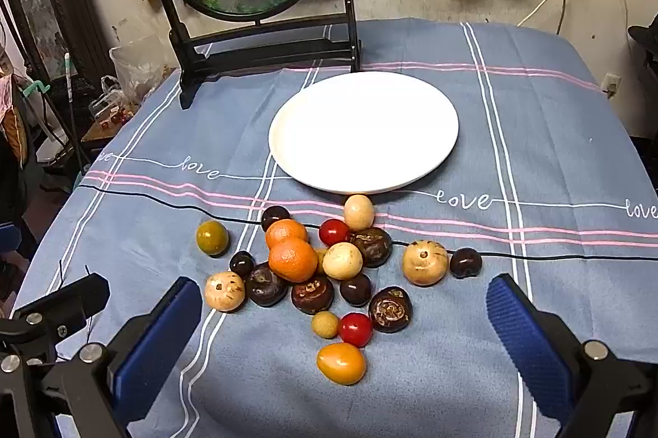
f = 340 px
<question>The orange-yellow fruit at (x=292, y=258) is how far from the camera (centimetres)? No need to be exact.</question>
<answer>31 centimetres</answer>
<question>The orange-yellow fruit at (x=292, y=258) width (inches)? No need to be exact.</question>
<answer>2 inches</answer>
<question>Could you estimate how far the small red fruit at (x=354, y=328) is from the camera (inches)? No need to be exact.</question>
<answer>11 inches</answer>
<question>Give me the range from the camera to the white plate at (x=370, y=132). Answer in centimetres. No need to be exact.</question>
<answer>48 centimetres</answer>
